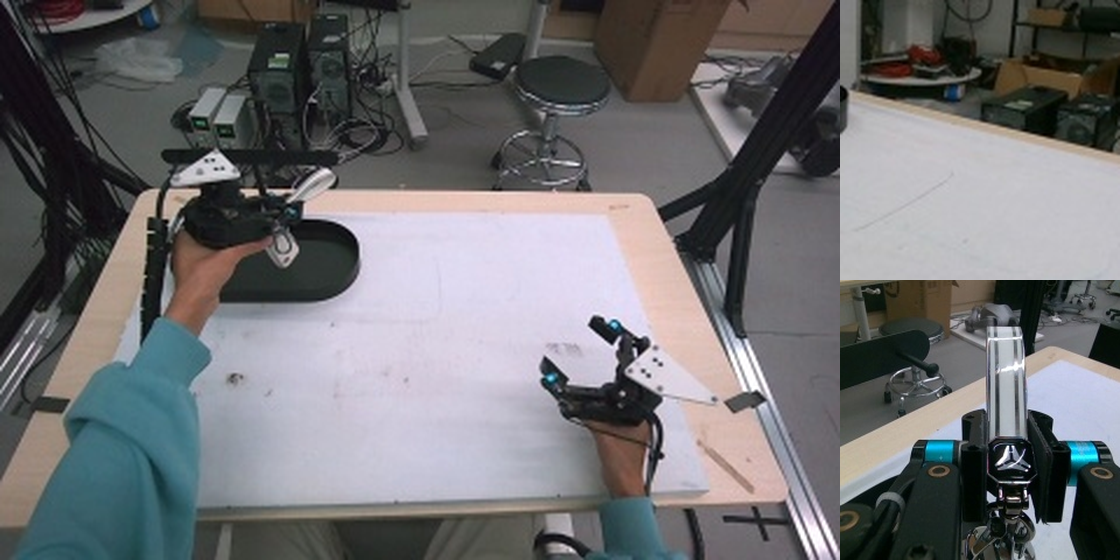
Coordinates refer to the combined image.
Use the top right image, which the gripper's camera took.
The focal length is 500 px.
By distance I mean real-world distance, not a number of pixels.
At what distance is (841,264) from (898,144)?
7.65 inches

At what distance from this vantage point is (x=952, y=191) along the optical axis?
36.4 cm

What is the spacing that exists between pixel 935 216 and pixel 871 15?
9.847ft

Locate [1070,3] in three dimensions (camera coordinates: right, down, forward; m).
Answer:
(0.572, -0.887, 3.385)

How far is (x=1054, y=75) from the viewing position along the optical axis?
2613 millimetres

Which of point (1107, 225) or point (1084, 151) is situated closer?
point (1107, 225)

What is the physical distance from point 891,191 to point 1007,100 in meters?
1.464

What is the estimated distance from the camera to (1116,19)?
2.881m

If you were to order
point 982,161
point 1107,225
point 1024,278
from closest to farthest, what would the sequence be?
point 1024,278 → point 1107,225 → point 982,161

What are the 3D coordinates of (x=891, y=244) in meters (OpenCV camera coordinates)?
(-0.051, 0.060, 0.286)

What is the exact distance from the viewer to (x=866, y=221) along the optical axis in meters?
0.310

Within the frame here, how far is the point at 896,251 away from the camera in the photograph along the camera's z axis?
28.0 centimetres

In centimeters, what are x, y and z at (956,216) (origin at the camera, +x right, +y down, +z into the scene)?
(-1.6, 4.9, 32.7)

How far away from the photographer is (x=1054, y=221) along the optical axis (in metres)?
0.334

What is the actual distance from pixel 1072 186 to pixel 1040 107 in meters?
1.385

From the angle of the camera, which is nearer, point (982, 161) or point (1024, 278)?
point (1024, 278)

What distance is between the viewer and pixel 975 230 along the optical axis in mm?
312

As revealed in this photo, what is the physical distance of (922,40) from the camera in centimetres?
337.5

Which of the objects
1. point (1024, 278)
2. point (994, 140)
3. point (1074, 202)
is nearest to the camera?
point (1024, 278)

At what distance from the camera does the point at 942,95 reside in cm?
316.1

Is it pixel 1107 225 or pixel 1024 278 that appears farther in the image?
pixel 1107 225

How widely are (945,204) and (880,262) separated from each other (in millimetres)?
83

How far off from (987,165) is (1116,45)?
289.5cm
